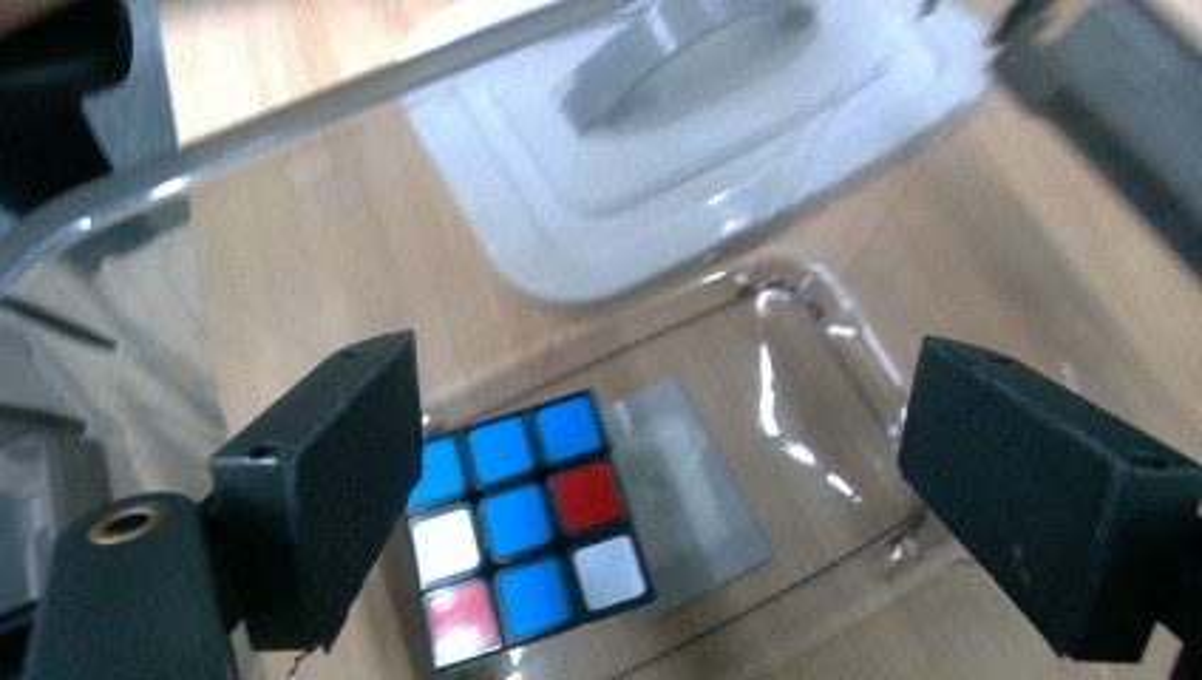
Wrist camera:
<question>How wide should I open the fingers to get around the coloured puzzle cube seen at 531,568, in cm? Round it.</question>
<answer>5 cm</answer>
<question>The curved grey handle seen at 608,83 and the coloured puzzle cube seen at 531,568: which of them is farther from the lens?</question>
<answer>The curved grey handle</answer>
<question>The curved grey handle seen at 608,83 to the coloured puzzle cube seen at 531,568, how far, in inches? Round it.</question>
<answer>9 in</answer>
